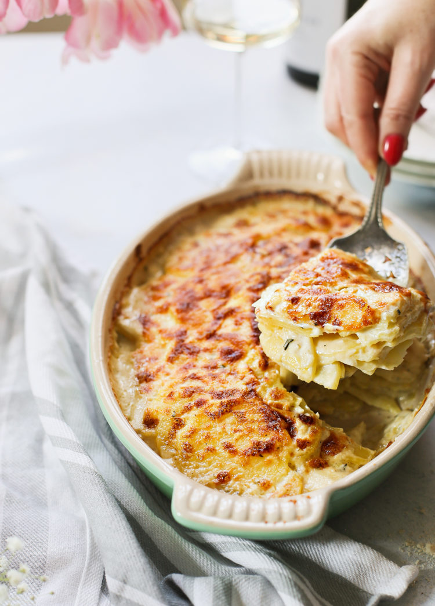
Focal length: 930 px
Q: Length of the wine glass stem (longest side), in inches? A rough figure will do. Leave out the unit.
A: 3
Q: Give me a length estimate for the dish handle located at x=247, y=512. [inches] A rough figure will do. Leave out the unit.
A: 3
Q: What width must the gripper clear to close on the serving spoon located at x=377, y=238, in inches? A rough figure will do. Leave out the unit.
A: 2
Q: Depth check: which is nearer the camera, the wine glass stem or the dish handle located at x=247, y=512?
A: dish handle
